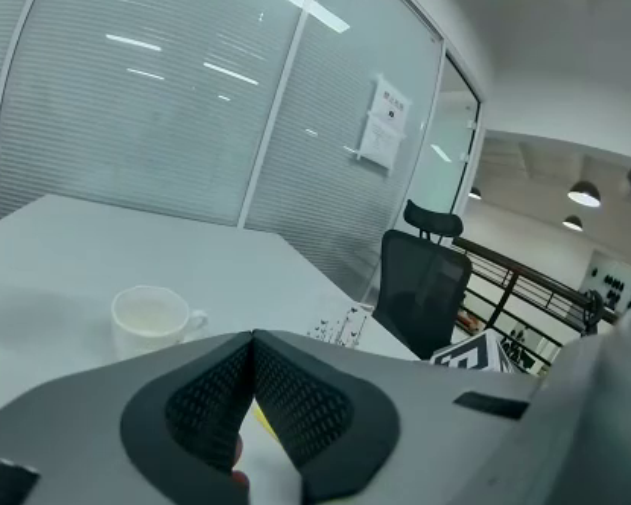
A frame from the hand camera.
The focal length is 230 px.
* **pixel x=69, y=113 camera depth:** 404mm
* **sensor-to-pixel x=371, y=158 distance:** 1249mm
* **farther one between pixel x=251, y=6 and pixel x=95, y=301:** pixel x=251, y=6
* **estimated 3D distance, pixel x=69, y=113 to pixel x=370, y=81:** 1400mm
